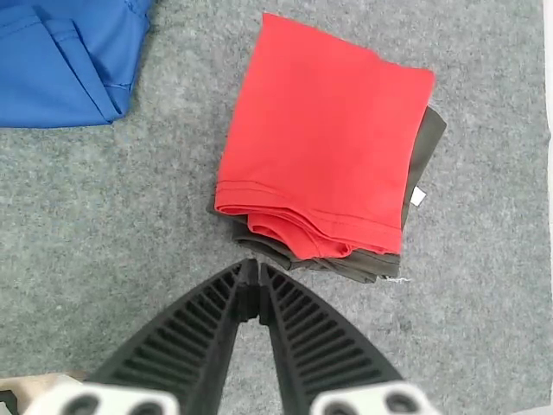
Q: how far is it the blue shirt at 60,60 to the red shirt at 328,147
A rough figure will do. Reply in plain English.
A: A string stretched from the blue shirt at 60,60 to the red shirt at 328,147 would measure 187 millimeters.
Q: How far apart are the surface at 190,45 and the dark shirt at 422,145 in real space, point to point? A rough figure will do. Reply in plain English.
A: As the crow flies, the surface at 190,45 to the dark shirt at 422,145 is 203 millimeters.
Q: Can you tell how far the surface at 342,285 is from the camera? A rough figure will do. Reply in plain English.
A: The estimated depth of the surface at 342,285 from the camera is 338 millimeters.
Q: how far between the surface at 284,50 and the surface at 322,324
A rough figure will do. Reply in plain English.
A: Taking depth into account, the surface at 284,50 and the surface at 322,324 are 245 millimeters apart.
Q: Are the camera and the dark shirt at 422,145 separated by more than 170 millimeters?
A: Yep.
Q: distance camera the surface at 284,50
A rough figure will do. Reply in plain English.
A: Along the camera's viewing axis, the surface at 284,50 is 294 millimeters out.
